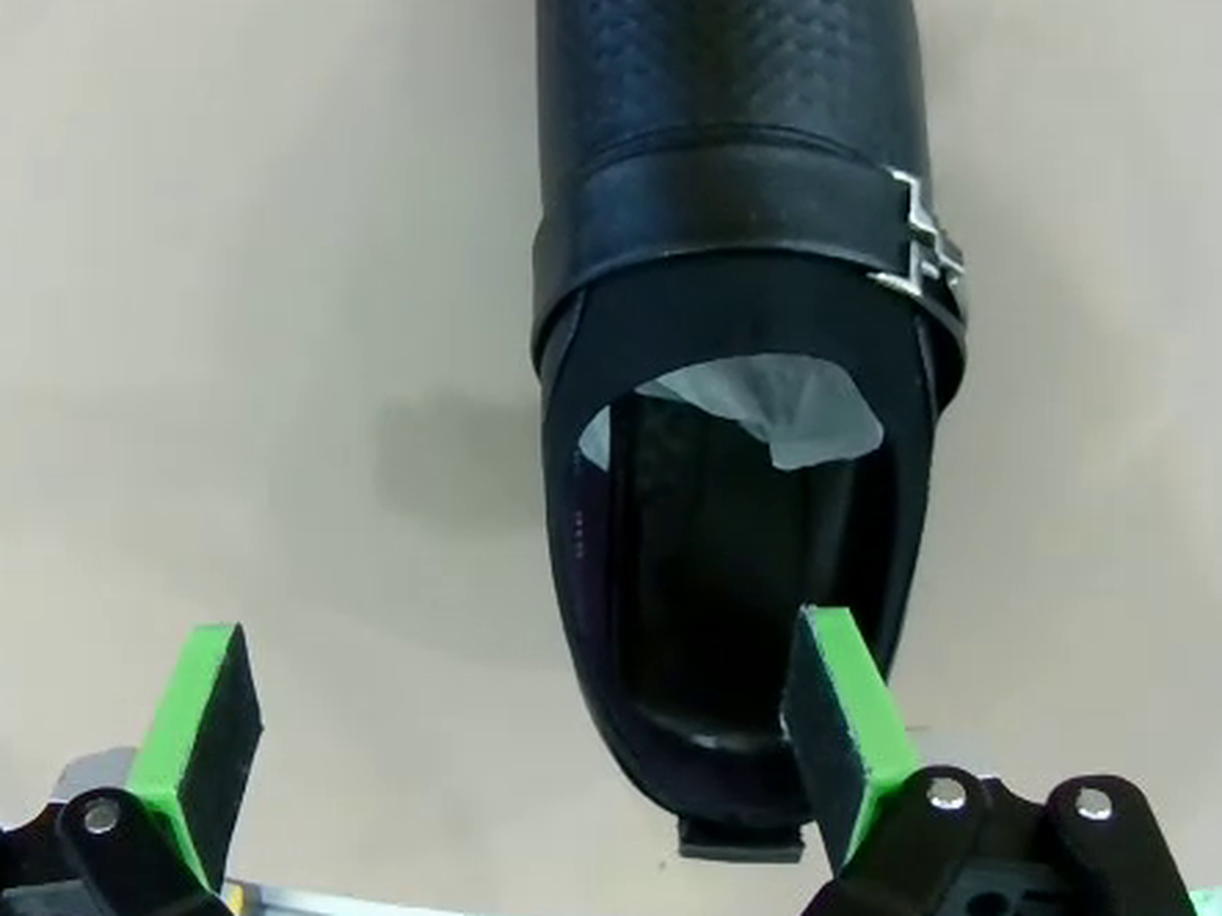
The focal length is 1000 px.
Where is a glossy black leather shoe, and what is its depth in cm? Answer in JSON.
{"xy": [737, 230], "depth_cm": 16.2}
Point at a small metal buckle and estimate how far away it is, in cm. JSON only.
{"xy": [933, 263], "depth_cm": 16.7}
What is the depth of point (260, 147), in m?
0.26
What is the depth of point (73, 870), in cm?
8.4
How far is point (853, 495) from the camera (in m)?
0.18
